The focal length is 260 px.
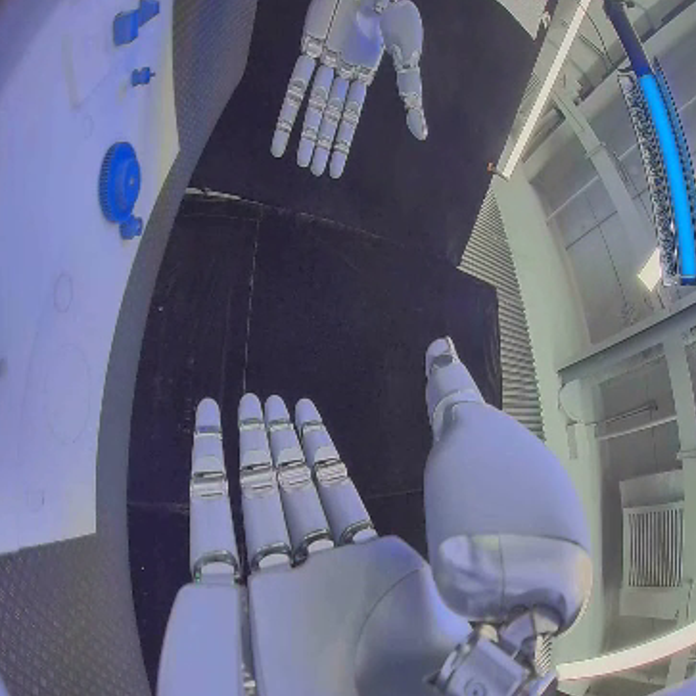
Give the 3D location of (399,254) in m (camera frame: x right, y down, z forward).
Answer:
(0.212, -0.320, 1.062)

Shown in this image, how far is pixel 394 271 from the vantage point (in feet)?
3.36

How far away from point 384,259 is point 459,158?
0.47 meters

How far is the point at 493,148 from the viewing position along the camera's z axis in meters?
0.88

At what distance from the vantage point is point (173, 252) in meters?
0.75

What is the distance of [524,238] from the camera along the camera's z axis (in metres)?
1.94

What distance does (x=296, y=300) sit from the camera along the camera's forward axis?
887 millimetres

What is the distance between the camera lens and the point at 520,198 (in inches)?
84.49

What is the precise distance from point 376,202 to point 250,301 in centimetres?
57.3

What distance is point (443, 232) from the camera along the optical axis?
3.621 ft

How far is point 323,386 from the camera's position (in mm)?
809

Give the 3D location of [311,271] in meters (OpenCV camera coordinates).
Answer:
(-0.133, -0.222, 0.932)

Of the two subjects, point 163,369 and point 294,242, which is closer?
point 163,369

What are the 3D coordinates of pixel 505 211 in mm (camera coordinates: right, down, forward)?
(1366, -1027, 1957)

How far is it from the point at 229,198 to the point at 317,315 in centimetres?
50.6

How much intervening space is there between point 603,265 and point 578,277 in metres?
0.31

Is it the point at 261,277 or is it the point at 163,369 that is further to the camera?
the point at 261,277

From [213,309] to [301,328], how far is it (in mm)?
295

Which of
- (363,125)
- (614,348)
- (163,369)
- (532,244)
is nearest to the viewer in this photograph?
(163,369)

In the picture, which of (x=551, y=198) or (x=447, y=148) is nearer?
(x=447, y=148)

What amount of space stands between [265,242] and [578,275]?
290.2 cm

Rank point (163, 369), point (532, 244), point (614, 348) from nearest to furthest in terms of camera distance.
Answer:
point (163, 369) < point (614, 348) < point (532, 244)

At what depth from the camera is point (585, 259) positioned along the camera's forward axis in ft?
6.26
